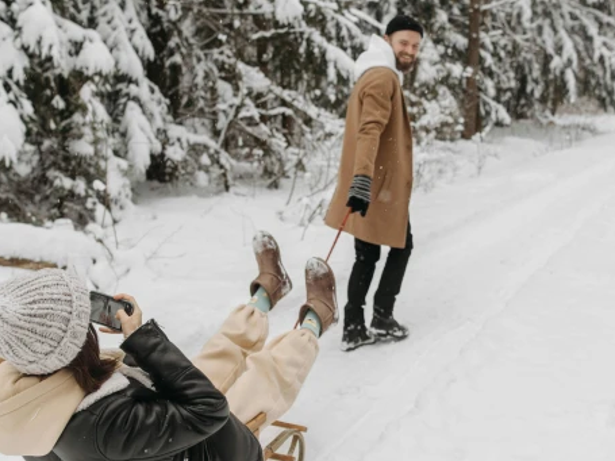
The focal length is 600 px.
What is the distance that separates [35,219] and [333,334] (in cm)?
372

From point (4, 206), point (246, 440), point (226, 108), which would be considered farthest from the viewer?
point (226, 108)

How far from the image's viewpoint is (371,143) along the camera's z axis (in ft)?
12.3

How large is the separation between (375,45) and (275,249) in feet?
4.93

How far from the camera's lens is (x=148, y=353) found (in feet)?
6.48

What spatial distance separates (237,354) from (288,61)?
244 inches

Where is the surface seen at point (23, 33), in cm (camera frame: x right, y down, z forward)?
(-267, -187, 586)

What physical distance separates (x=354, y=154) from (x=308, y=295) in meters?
1.06

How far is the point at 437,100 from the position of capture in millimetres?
10853

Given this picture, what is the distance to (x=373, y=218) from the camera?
158 inches

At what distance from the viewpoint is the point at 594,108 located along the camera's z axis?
25.5m

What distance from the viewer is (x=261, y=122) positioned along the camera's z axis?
881 centimetres

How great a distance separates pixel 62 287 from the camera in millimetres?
1803

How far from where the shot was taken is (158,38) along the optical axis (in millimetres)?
8540

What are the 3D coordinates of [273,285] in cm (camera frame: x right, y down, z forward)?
(-20, 33, 364)

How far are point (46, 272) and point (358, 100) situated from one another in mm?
2565

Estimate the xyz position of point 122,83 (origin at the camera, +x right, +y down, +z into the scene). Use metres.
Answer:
(-2.20, -1.77, 7.34)

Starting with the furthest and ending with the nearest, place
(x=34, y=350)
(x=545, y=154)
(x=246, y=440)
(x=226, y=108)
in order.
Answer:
(x=545, y=154)
(x=226, y=108)
(x=246, y=440)
(x=34, y=350)

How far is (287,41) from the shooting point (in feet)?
26.8

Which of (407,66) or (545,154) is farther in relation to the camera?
(545,154)

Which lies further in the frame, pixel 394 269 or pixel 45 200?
pixel 45 200

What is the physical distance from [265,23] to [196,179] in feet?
7.83

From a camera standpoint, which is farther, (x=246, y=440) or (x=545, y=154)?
(x=545, y=154)
